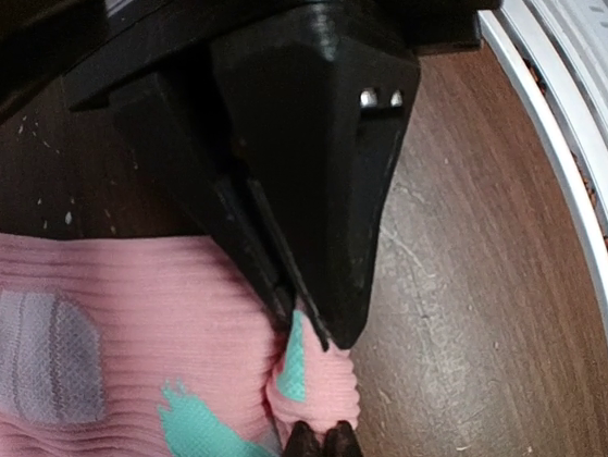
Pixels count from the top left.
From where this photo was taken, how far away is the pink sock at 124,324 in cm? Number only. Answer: 9.8
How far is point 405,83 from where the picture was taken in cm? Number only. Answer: 7.7
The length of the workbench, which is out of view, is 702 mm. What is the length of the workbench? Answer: The length of the workbench is 702 mm.
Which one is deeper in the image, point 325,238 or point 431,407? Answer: point 431,407
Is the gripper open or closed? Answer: Closed on the pink fabric
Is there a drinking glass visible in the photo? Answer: No, there is no drinking glass visible in the photo.
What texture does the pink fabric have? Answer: A ribbed knit texture
